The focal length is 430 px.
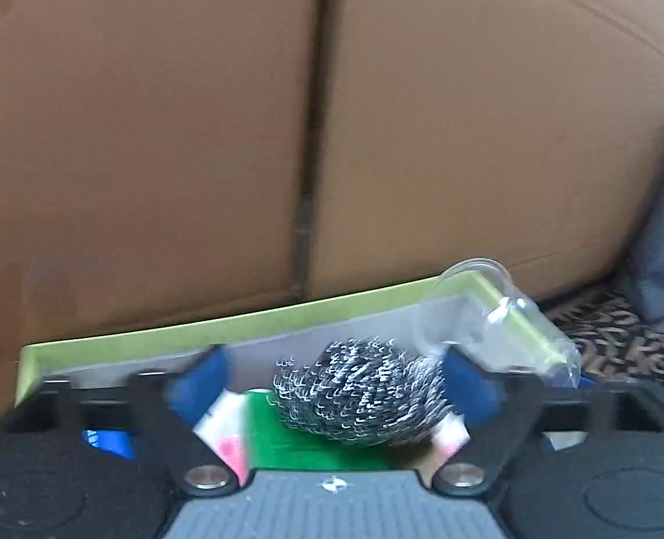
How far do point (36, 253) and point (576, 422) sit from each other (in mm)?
246

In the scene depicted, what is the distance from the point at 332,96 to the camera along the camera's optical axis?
0.226 metres

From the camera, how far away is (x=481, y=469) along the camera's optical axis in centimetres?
6.6

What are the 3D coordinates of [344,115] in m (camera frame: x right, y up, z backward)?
(0.007, 0.087, -0.237)

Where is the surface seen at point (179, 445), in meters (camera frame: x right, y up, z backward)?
(-0.028, -0.033, -0.073)

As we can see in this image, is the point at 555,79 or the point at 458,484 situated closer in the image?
the point at 458,484

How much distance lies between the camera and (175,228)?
0.739 feet

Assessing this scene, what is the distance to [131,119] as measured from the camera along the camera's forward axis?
0.181 metres

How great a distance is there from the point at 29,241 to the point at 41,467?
179 millimetres

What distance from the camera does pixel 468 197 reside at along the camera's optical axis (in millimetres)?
321

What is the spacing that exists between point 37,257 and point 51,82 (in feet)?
0.313

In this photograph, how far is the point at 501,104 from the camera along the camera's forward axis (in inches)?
11.16

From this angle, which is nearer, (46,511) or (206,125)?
(46,511)

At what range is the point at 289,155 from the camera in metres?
0.234

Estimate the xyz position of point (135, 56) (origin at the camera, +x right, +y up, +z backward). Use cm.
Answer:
(-8.8, 9.4, -16.5)

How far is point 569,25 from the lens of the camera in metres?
0.260

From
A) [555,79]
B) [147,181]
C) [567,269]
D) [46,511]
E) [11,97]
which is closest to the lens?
[46,511]

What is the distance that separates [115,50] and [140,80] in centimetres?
1.9

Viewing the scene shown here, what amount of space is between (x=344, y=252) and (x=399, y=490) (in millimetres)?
239

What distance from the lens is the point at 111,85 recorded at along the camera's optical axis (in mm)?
168

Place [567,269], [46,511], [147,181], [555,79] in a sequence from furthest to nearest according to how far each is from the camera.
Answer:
[567,269] > [555,79] > [147,181] > [46,511]

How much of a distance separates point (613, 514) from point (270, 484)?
5.4cm

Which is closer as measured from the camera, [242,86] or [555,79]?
[242,86]
